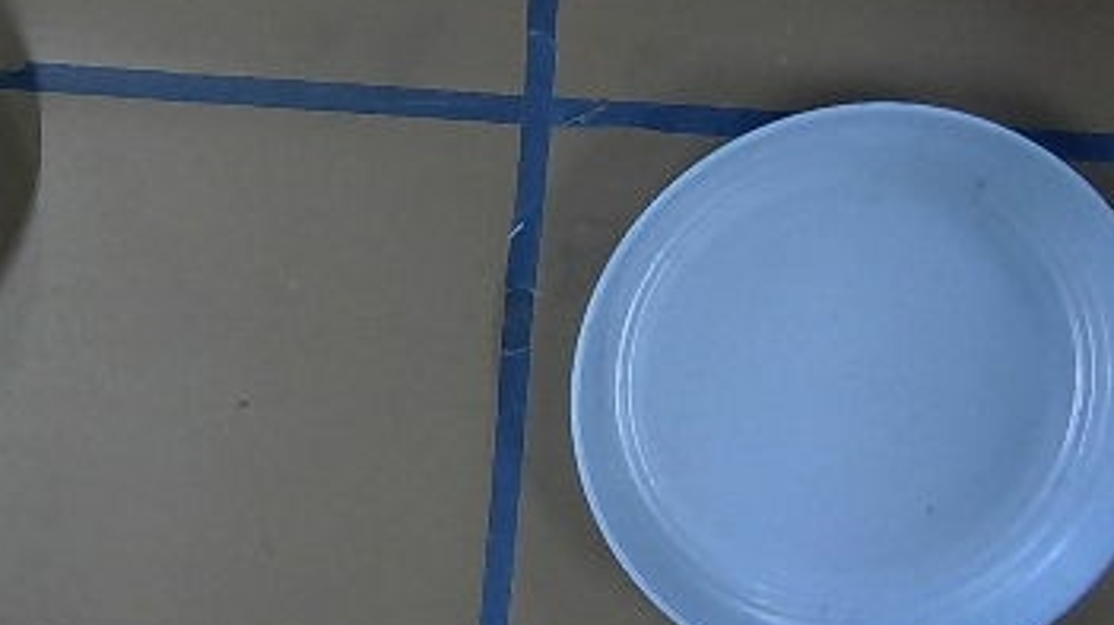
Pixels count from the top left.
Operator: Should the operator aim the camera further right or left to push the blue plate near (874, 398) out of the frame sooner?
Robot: left
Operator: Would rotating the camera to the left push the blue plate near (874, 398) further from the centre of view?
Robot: yes
